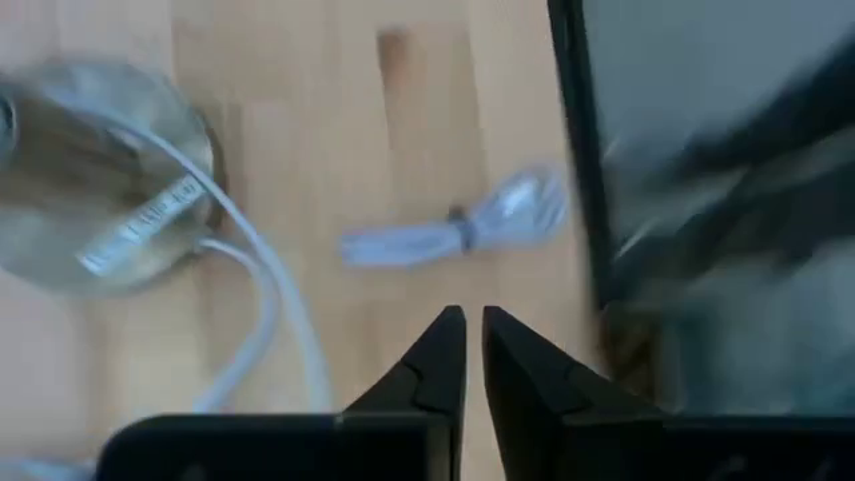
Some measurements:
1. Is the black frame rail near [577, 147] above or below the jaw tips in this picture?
In the picture, the black frame rail near [577, 147] is above the jaw tips.
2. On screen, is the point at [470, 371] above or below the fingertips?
In the picture, the point at [470, 371] is below the fingertips.
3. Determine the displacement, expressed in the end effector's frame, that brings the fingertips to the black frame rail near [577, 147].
Go 62 mm to the right, 28 mm up and 121 mm forward.
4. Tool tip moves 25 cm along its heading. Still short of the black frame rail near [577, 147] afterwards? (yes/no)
no
